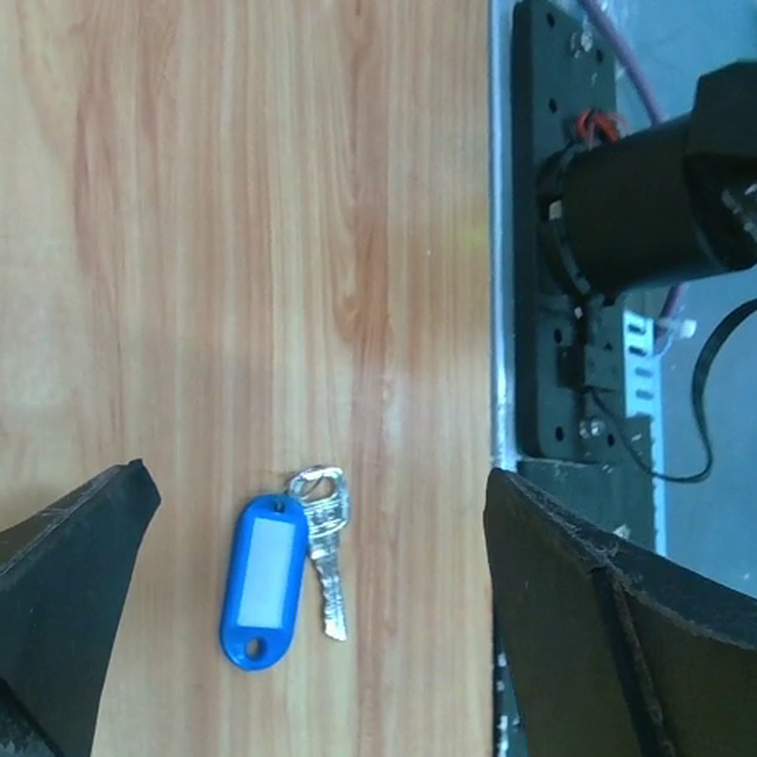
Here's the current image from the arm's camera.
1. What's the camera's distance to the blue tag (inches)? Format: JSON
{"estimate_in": 7.9}
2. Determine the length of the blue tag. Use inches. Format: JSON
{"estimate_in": 1.9}
